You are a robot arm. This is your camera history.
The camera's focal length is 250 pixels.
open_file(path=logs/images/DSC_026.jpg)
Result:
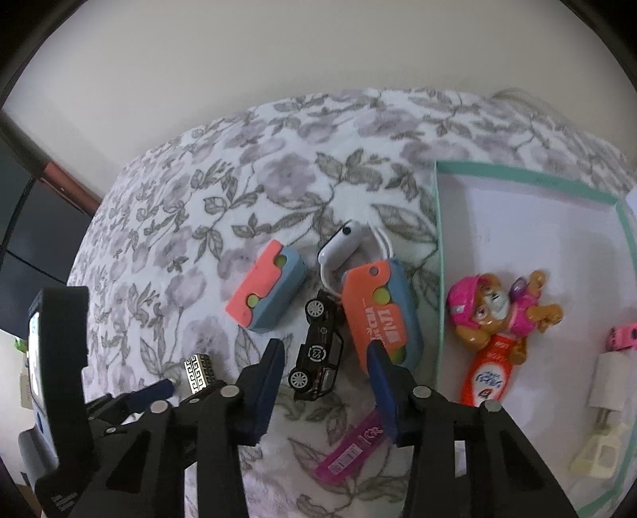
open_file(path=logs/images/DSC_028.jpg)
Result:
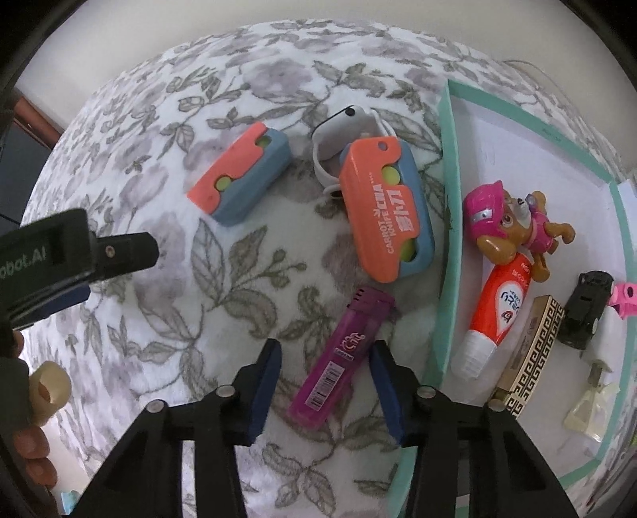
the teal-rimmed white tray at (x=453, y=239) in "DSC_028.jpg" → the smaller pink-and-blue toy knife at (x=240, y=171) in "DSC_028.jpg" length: 12.4 cm
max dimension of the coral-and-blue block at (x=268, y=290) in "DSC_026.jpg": 7.1 cm
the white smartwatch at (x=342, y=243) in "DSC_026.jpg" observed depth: 16.1 cm
